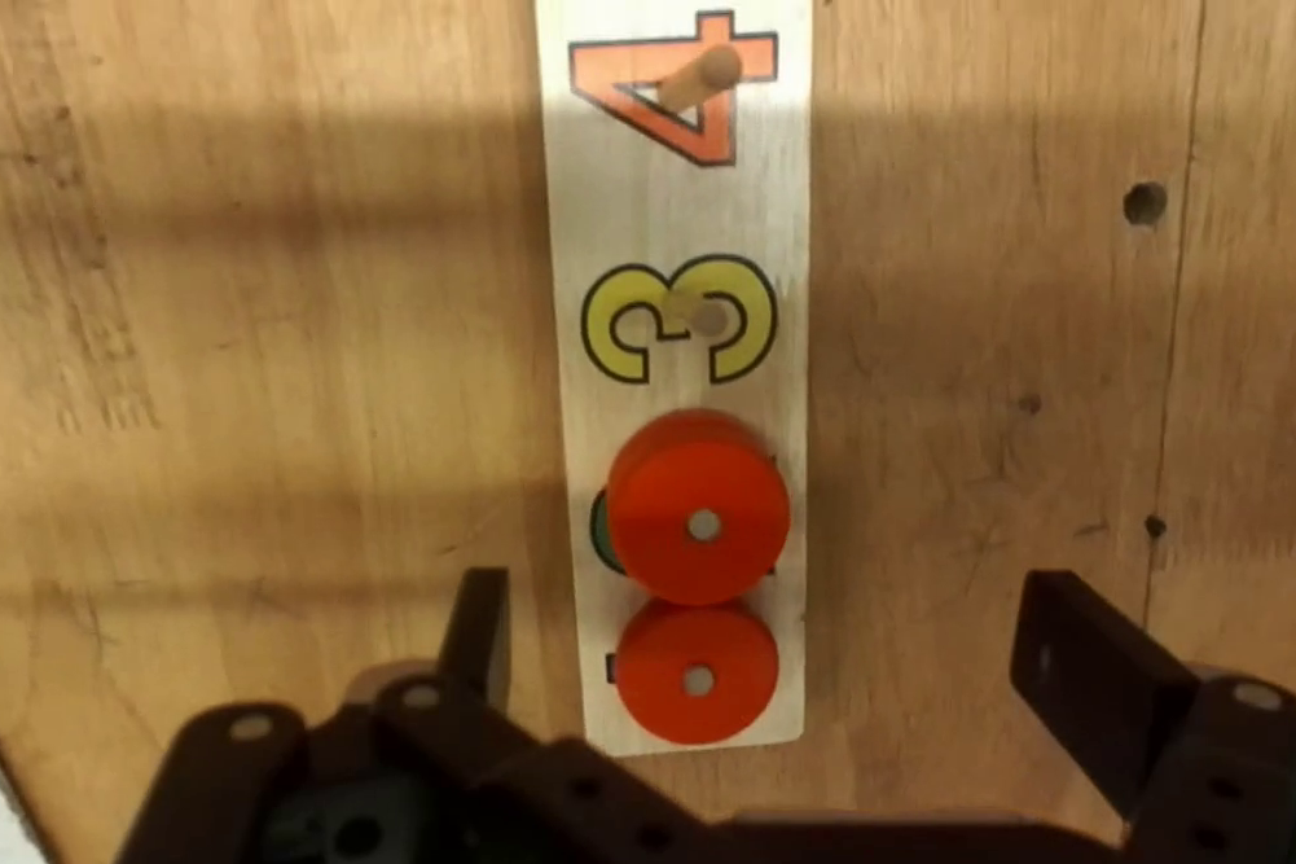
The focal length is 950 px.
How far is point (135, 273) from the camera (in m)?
0.203
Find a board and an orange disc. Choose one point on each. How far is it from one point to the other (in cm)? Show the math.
Board: pixel (679, 179), depth ~ 20.2 cm
Orange disc: pixel (695, 662), depth ~ 21.1 cm
Gap across the image ~ 10.5 cm
Depth gap = 21.1 - 20.2 = 0.9 cm
Total distance = sqrt(gap across the image**2 + depth gap**2) = sqrt(10.5**2 + 0.9**2) = 10.5 cm
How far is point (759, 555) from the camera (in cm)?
20.0
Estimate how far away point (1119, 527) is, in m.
0.233
